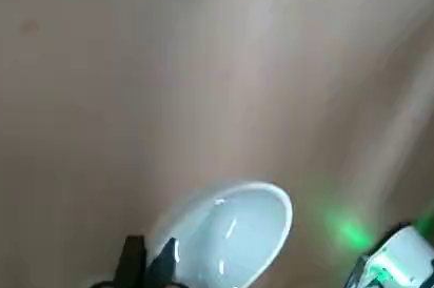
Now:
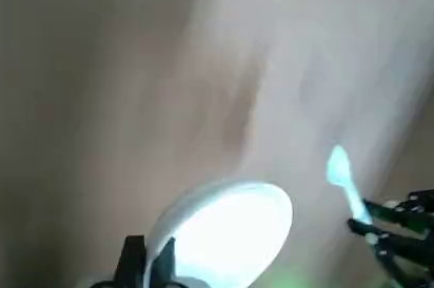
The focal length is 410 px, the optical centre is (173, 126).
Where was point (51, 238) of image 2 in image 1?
[135, 169]
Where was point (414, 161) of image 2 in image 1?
out of view
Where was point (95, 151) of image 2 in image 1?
[171, 84]
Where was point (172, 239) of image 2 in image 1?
on the gripper
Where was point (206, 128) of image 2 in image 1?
[269, 57]
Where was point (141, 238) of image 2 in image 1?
on the gripper
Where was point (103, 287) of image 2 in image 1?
on the gripper
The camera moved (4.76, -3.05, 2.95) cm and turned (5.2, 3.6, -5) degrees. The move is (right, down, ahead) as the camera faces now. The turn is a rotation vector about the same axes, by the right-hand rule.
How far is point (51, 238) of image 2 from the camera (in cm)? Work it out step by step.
Same point in image 1: (135, 169)
Lens distortion: small
Without the rotation = (135, 169) rotated by (-5.2, -3.6, 5) degrees = (103, 203)
Parallax in x = 103 - 51 = 52 px
Pixels from centre = 103 - 173 = -70 px
Depth = (focal length × move right - pixels from centre × move ahead) / parallax = (410 × 4.76 - (-70) × 2.95) / 52 = (1951.6 - (-206.5)) / 52 = 2158.1 / 52 = 41.5 cm
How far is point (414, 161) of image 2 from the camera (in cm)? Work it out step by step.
Same point in image 1: out of view, so can't triangulate
Estimated depth ≈ 74.4 cm
